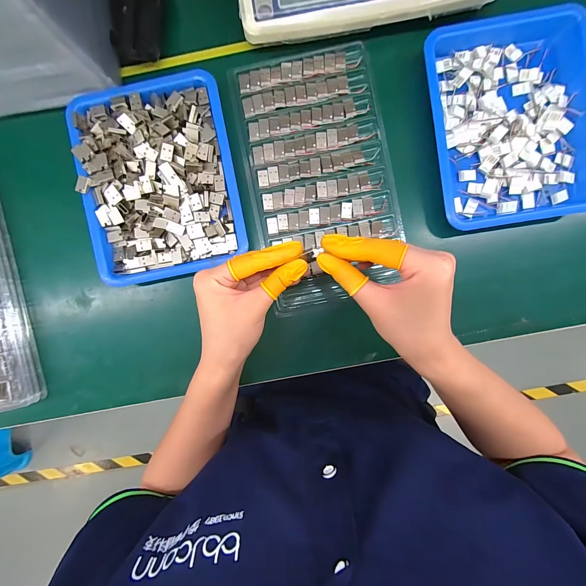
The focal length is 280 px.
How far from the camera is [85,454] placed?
1.175 metres

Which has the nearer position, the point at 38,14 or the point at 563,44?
the point at 38,14

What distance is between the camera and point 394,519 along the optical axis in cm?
17.0

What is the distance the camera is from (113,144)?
1.000 ft

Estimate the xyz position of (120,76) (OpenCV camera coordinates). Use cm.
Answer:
(-20.0, -25.0, 32.3)

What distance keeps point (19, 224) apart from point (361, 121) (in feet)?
1.430

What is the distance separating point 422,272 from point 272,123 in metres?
0.254

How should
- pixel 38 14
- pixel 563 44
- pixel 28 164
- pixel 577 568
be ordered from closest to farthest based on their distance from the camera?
pixel 577 568 < pixel 38 14 < pixel 563 44 < pixel 28 164

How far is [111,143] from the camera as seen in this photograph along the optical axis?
1.000ft

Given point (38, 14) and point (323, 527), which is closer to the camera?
point (323, 527)

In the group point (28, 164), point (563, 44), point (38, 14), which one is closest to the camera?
point (38, 14)

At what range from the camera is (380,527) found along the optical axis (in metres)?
0.165

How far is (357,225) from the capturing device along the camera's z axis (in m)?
0.327

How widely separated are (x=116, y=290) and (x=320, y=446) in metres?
0.295

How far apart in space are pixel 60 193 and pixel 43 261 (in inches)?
3.56

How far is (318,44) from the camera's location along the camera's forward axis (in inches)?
12.66

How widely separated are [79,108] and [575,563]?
55.0cm

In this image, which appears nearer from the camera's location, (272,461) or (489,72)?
(272,461)

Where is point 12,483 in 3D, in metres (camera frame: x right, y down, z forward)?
(-1.178, 0.799, 1.175)

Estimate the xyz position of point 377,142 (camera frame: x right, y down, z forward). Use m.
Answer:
(0.097, -0.173, 0.324)

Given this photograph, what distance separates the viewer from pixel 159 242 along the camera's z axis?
12.64 inches

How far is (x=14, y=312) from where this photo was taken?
33.9cm
